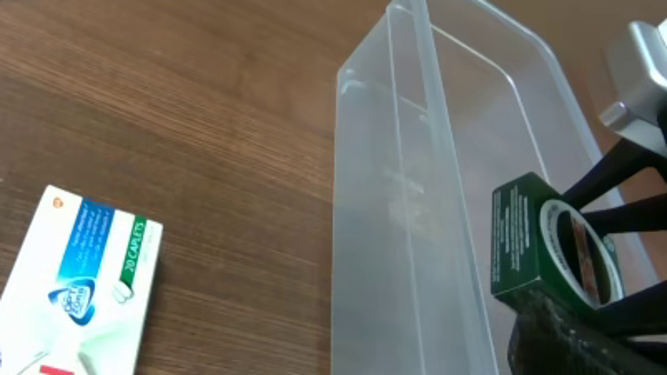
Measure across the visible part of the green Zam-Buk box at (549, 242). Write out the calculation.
Real size ≈ 5.8 cm
Edge pixels: (493, 241), (611, 244)
Size in the image = √((611 − 493)² + (244 − 241)²) = 118 px
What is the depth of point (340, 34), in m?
0.454
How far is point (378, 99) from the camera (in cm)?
32.6
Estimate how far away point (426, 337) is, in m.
0.203
